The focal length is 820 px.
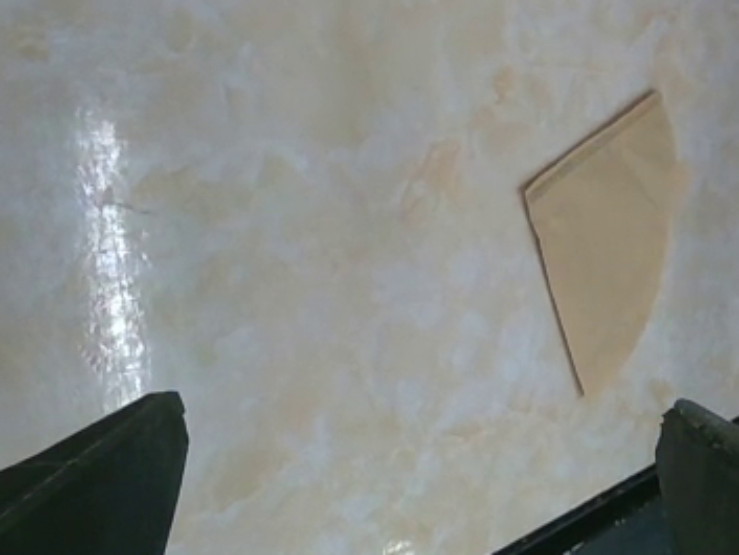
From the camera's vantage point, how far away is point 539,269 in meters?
0.36

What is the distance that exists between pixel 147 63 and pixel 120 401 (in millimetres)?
97

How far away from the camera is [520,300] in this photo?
1.172 feet

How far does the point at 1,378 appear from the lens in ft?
0.72

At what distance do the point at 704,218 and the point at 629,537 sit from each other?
0.18 meters

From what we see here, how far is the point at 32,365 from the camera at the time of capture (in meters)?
0.23

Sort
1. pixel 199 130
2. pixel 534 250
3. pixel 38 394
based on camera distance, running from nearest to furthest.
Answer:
1. pixel 38 394
2. pixel 199 130
3. pixel 534 250

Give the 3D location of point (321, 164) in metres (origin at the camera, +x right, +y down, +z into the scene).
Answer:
(-0.016, -0.038, 0.279)

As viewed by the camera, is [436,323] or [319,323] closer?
[319,323]

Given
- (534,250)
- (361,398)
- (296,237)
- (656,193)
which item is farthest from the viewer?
(656,193)

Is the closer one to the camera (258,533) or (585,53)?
(258,533)

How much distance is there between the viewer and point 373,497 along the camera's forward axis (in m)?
0.31

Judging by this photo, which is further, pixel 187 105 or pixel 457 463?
pixel 457 463

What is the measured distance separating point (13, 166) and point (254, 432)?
11.3 cm

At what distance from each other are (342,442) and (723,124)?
11.82 inches

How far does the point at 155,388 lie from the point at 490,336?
6.00 inches

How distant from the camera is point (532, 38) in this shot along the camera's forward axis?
0.34 metres

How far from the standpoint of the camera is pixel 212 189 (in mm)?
254

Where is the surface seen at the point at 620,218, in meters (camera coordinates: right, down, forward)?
(0.123, -0.029, 0.397)

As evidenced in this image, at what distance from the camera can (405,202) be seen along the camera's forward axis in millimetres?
306

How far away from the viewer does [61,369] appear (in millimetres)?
230

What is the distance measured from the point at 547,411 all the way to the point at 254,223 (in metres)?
0.19

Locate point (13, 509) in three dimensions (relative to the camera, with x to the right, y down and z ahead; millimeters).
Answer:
(-40, 26, 93)
